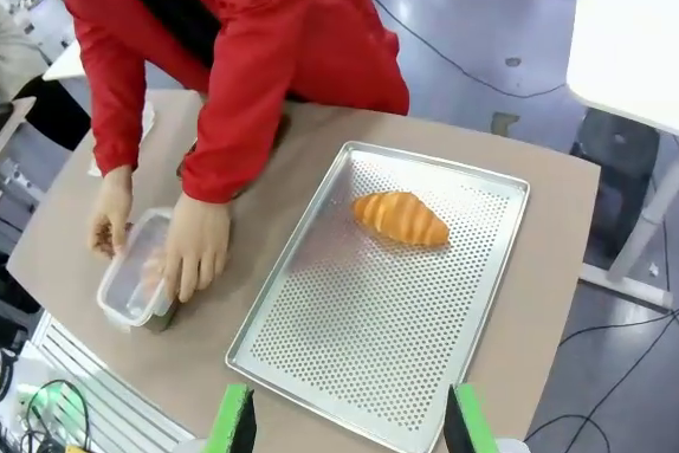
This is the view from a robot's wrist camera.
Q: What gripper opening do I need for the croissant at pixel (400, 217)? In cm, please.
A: Around 6.6 centimetres, I'd say.
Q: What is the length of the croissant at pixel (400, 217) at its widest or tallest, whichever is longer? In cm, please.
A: Approximately 14.3 centimetres.
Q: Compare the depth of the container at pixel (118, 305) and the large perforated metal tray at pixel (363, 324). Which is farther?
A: My answer is the container.
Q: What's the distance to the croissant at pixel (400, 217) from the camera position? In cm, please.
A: The camera is 56.5 centimetres from the croissant at pixel (400, 217).
